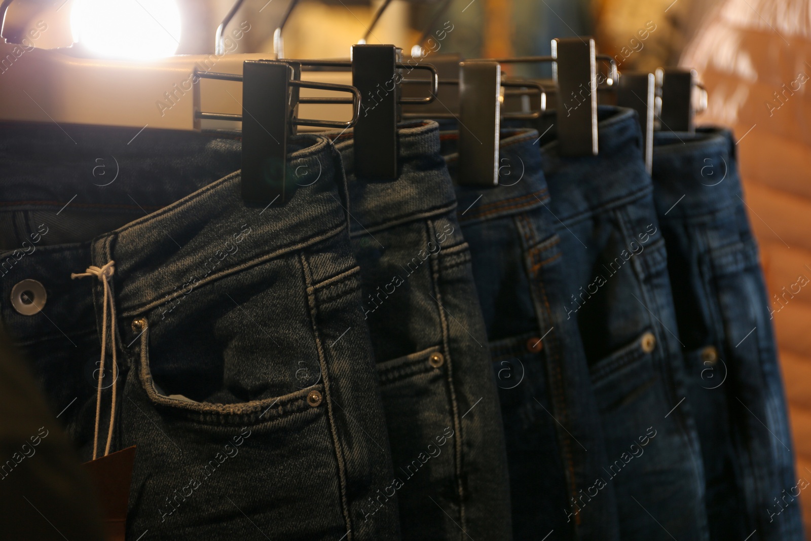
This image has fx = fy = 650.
(1) I need to know if the black hanger clip at (272,125) is closer than 130 mm to the camera.
Solution: no
(2) I need to know if the surface at (127,323) is closer than 120 mm to the camera.
Solution: no
(3) I need to know if the front pocket at (226,410) is closer than 430 mm to the camera.
Solution: yes
(4) I need to know if the surface at (337,444) is closer than 100 mm to the camera.
Solution: no
(5) I need to know if the surface at (510,406) is closer than 200 mm to the camera.
Solution: no
(6) I need to know if the surface at (526,199) is closer than 600 mm to the camera.
Solution: yes
